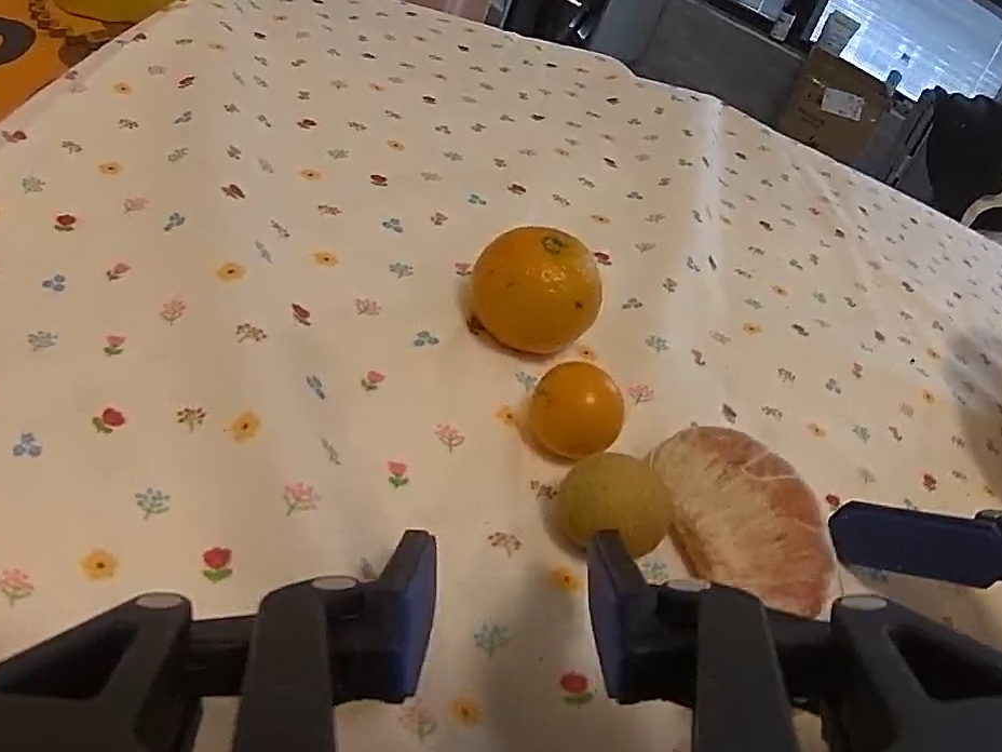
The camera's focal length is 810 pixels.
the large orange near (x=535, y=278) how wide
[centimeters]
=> 4
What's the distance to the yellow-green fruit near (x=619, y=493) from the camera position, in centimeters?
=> 19
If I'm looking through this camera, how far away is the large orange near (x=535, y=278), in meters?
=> 0.23
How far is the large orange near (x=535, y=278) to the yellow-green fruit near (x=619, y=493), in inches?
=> 3
